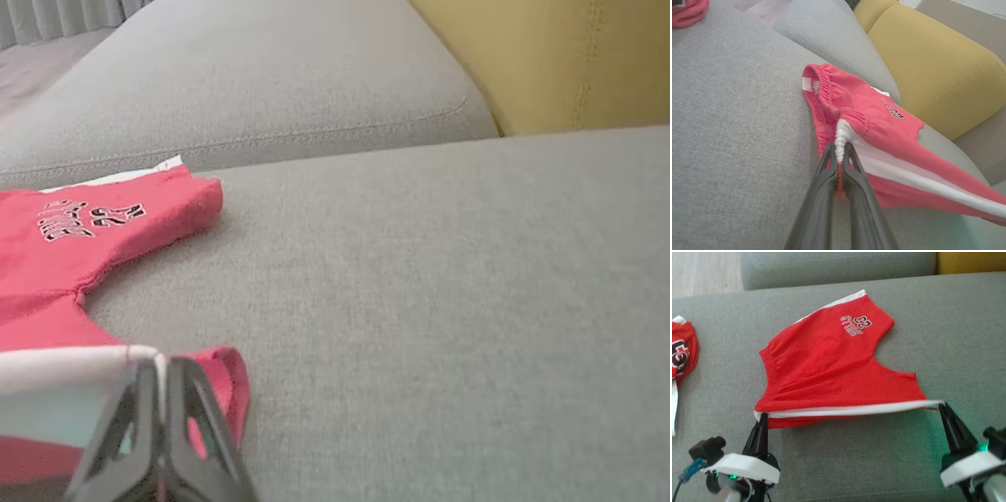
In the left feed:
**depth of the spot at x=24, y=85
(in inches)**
It's 103.1 in away.

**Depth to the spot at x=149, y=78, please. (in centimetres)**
Depth: 73.1 cm.

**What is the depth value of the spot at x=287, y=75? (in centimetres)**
It's roughly 69.5 cm from the lens.

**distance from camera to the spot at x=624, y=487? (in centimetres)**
About 19.2 cm.

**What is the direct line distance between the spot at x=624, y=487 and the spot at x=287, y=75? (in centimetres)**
It's about 57.6 cm.

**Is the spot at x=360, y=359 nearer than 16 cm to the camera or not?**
no

